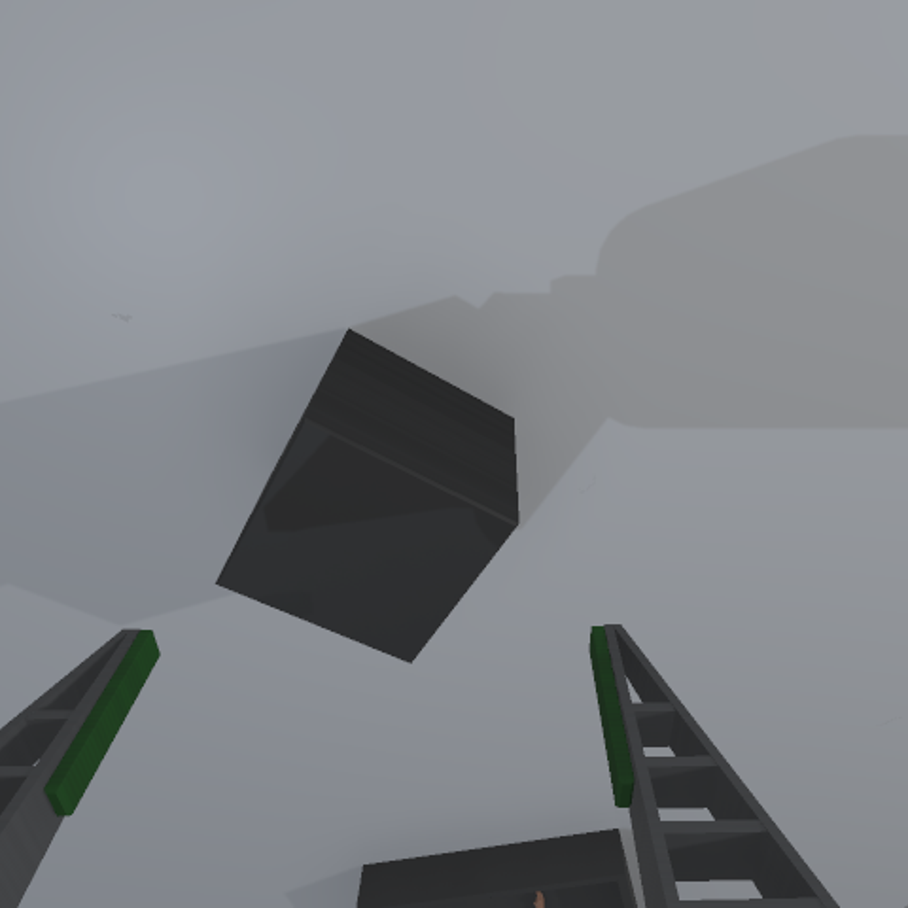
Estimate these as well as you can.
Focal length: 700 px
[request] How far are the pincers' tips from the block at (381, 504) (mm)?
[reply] 32 millimeters
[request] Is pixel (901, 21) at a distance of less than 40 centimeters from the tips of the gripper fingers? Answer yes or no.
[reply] yes
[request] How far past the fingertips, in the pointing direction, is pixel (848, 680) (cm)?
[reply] 8.4 centimeters
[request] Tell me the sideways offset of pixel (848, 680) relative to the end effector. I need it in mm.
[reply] right: 151 millimeters
